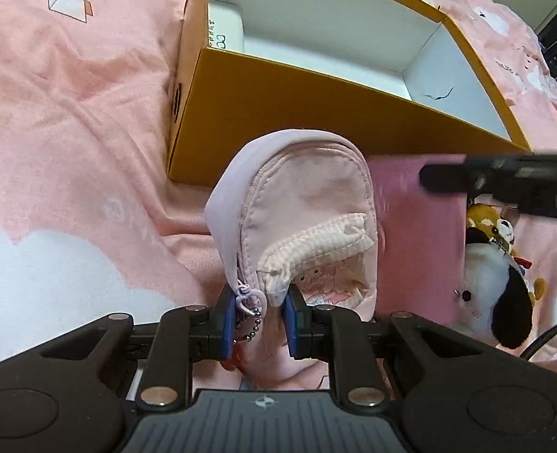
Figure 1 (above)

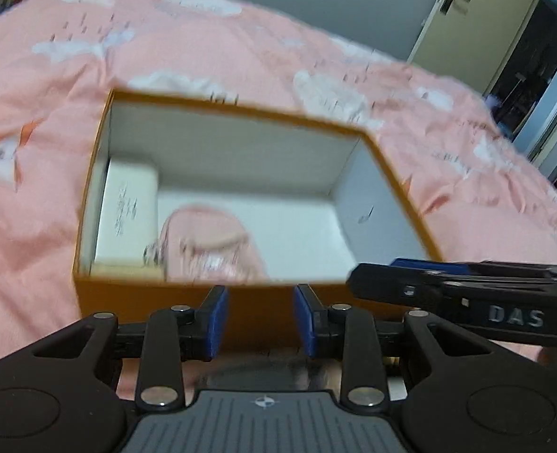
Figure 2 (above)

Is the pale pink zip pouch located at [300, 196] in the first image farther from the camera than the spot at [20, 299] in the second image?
no
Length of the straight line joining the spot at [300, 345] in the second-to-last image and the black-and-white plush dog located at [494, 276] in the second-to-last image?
183 millimetres
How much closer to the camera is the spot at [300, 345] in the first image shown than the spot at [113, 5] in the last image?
631 millimetres
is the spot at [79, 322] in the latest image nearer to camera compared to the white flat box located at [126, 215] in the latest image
yes
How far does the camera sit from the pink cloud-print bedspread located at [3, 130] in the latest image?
324 millimetres
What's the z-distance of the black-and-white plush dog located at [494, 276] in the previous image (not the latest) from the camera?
213 millimetres
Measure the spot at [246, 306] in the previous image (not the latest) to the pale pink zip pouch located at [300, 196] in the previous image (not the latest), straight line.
49 millimetres
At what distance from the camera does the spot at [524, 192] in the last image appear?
624 millimetres
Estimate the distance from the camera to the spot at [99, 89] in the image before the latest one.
231 millimetres
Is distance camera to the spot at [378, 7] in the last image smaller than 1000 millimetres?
no
